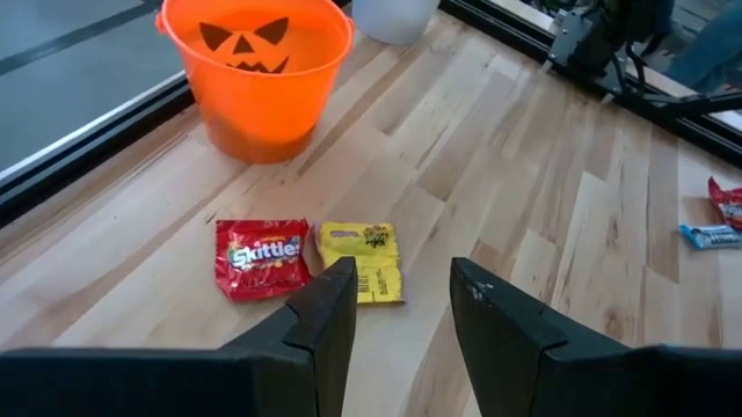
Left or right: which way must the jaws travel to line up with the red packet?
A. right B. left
B
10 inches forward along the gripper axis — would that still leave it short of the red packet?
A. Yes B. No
B
